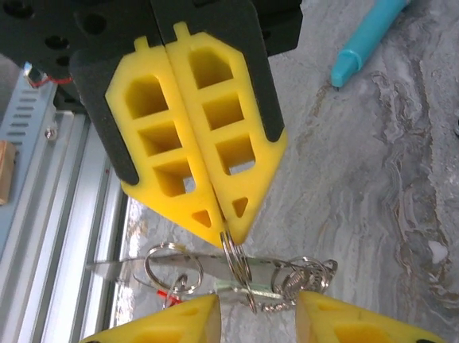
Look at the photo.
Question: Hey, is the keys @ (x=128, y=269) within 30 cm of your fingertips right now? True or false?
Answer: true

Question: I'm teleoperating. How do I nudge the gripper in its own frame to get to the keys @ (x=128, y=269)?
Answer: left by 11.1 cm; down by 10.4 cm; forward by 14.4 cm

